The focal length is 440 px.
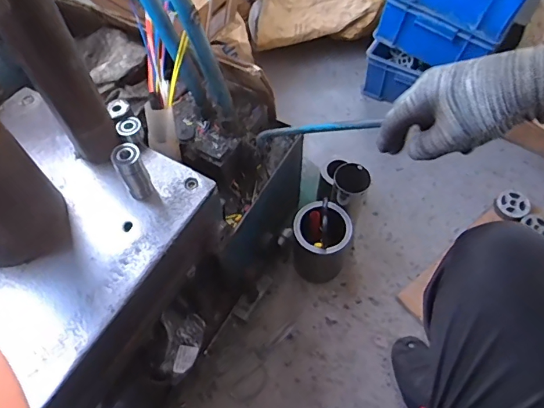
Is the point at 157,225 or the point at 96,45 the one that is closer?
the point at 157,225

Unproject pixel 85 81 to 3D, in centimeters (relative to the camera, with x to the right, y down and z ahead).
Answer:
(-22.8, -15.0, 53.8)

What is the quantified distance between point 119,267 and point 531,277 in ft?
1.67

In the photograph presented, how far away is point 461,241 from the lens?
56.7 centimetres

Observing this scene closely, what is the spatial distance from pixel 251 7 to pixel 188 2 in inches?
33.33

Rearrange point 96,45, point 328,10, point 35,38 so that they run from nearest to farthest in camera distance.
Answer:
1. point 35,38
2. point 96,45
3. point 328,10

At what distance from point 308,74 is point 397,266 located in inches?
26.86

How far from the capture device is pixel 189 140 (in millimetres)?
766

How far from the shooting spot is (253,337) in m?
0.97

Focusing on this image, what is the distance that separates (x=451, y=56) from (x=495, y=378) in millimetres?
834

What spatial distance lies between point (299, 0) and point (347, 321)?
3.150 feet

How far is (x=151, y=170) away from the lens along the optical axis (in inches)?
25.17

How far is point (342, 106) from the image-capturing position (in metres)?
1.33

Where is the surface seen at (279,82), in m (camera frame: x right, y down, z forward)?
(0.025, -0.377, 1.346)

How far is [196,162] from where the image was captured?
766 mm

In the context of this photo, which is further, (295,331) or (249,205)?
(295,331)

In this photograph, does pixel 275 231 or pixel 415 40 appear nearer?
pixel 275 231

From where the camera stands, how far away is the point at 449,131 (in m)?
0.37

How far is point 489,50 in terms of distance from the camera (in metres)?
1.01

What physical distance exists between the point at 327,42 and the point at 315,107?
0.27 metres

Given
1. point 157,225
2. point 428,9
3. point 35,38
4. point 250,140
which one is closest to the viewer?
point 35,38

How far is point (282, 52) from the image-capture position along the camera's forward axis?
54.86 inches

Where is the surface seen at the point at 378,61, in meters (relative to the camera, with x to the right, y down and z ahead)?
(0.296, -0.396, 1.201)
